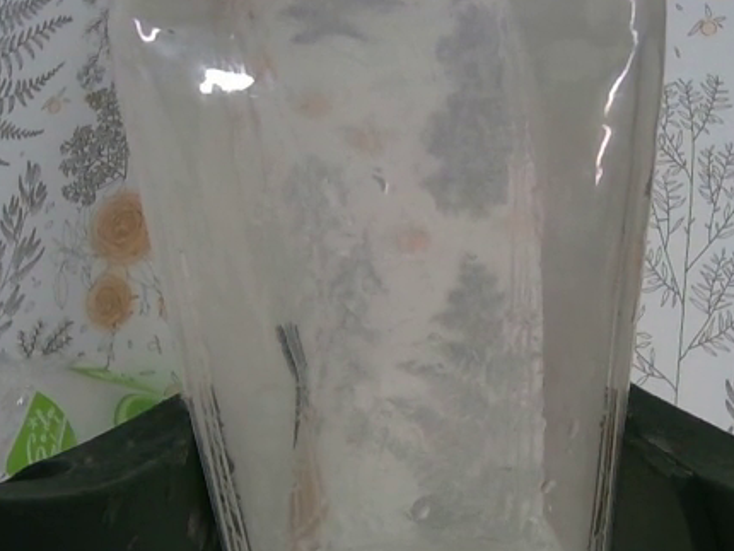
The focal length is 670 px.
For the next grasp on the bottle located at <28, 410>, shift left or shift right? Left.
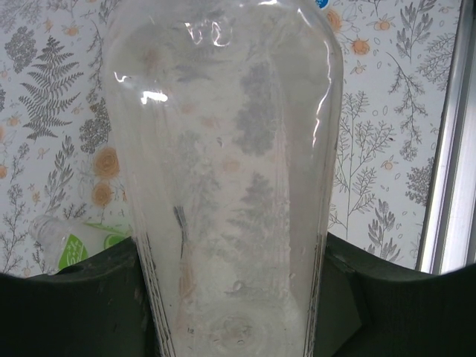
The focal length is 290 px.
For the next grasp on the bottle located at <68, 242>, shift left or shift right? Left.
